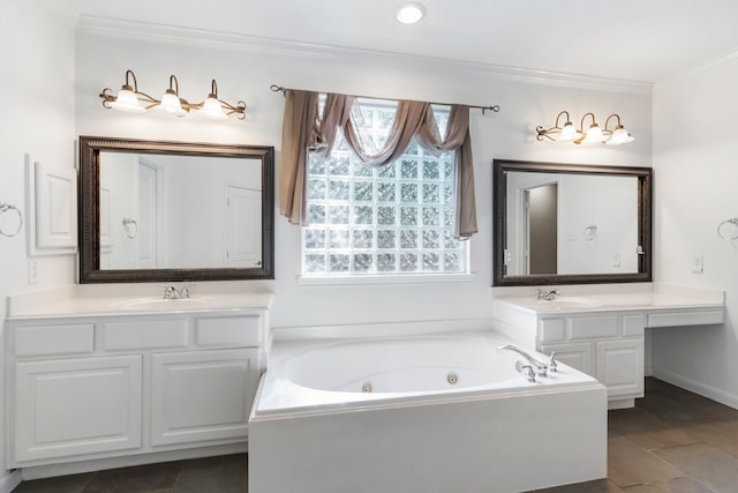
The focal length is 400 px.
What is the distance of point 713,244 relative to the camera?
2.90 meters

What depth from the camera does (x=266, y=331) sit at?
232cm

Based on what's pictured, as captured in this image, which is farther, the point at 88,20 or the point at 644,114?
the point at 644,114

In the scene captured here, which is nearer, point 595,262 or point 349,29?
point 349,29

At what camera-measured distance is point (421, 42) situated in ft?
8.59

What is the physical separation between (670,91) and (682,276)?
58.2 inches

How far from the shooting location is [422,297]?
9.61ft

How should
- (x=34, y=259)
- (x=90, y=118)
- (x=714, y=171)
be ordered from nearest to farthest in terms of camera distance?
(x=34, y=259)
(x=90, y=118)
(x=714, y=171)

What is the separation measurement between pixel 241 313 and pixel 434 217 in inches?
62.3

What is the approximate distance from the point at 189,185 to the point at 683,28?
10.6ft

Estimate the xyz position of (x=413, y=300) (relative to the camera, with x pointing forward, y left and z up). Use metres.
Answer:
(2.92, -0.32, -0.40)

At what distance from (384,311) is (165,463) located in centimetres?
157

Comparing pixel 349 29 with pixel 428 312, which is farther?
pixel 428 312

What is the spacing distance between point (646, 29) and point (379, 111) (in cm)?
172

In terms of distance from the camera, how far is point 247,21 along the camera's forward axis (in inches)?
93.9

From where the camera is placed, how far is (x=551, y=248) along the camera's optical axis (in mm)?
3146

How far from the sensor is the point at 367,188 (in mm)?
2912

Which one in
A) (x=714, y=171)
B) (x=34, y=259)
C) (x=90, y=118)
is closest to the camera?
(x=34, y=259)

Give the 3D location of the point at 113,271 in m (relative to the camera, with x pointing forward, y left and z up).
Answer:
(2.47, 1.59, -0.16)

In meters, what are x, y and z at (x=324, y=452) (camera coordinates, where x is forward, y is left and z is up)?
(1.68, 0.19, -0.87)

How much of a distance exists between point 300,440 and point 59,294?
5.54 ft

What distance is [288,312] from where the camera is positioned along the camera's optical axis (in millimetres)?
2734

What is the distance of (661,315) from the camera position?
274cm
